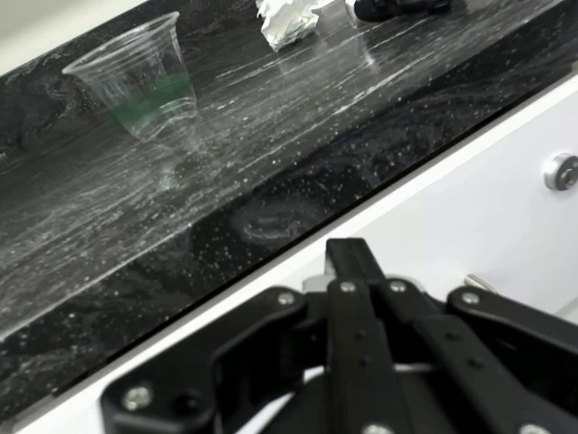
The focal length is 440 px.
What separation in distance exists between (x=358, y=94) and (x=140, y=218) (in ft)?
0.48

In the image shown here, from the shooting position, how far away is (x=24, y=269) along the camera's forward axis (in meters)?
0.25

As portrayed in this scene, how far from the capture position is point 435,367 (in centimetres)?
9.4

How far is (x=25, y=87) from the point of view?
643 mm

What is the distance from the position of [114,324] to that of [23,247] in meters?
0.12

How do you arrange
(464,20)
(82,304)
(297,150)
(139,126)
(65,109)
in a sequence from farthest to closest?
(65,109), (139,126), (464,20), (297,150), (82,304)

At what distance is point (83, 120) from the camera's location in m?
0.63

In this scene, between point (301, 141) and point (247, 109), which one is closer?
point (301, 141)

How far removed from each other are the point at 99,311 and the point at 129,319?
0.048 feet

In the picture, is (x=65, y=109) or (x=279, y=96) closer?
(x=279, y=96)

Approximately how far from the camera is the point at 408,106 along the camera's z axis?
0.24 meters

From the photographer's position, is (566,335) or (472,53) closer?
(566,335)

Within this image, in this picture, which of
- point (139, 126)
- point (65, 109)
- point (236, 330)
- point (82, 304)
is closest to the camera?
point (236, 330)

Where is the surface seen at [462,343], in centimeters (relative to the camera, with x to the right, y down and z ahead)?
(3.7, 2.7, 9.7)

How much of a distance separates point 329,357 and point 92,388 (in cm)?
15.6

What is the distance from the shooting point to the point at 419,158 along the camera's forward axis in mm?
250

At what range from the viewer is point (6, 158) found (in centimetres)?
63.8

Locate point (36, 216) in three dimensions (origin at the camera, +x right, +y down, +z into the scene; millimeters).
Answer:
(-194, 0, 330)

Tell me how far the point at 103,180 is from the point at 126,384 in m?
0.28

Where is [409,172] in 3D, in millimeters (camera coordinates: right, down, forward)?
(68, -25, 255)

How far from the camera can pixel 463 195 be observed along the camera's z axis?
0.827ft

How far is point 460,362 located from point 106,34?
730 millimetres

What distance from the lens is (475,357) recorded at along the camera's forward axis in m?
0.09
